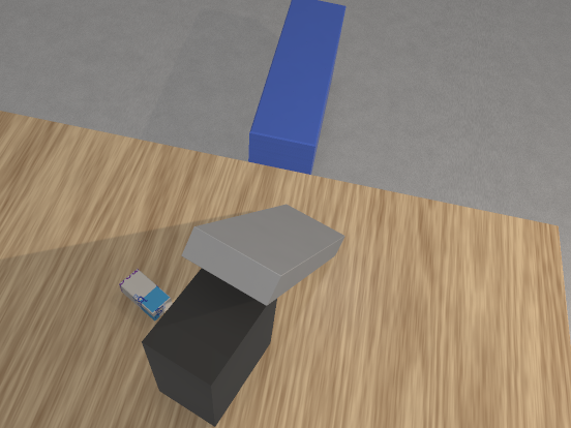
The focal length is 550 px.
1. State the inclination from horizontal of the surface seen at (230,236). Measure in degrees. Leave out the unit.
44
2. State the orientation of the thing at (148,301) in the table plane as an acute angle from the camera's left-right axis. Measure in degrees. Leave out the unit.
40
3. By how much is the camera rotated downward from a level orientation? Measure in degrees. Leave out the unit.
55
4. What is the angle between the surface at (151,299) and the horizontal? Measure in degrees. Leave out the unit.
0
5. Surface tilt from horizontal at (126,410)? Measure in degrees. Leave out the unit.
0
